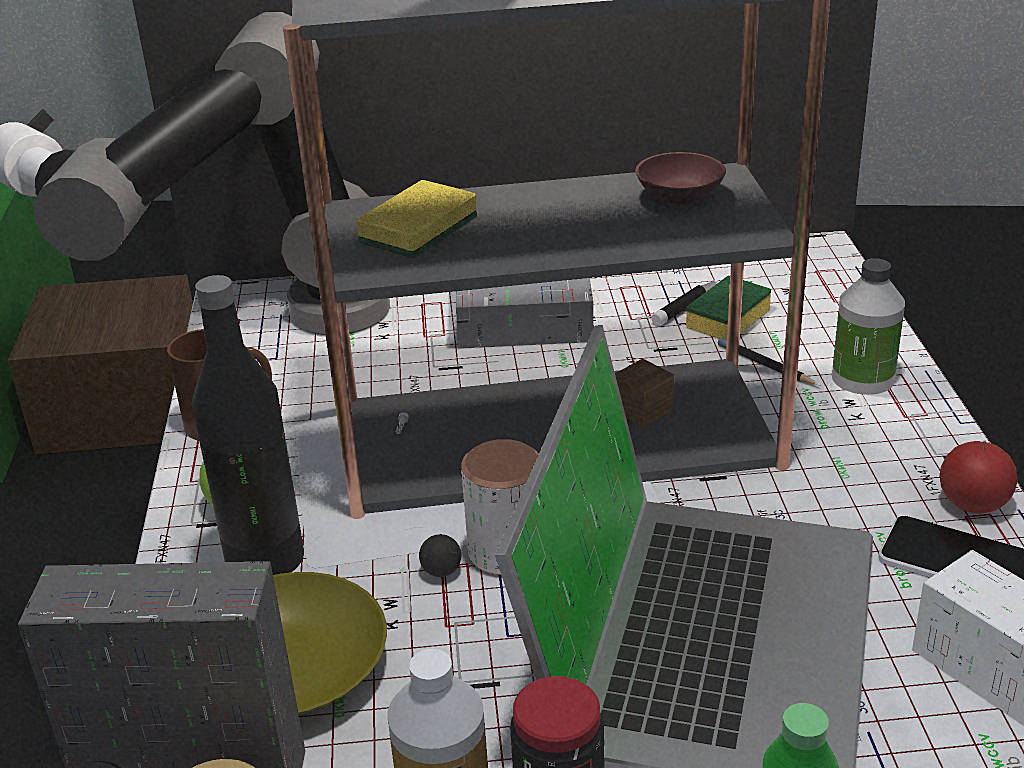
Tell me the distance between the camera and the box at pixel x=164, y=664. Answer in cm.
94.0 cm, roughly.

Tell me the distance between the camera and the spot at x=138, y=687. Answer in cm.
95.3 cm, roughly.

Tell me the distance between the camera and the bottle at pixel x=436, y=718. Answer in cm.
93.3 cm, roughly.

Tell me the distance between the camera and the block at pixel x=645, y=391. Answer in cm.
139.4 cm, roughly.

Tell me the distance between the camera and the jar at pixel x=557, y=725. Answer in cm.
93.3 cm, roughly.

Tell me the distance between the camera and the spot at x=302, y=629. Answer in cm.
119.1 cm, roughly.

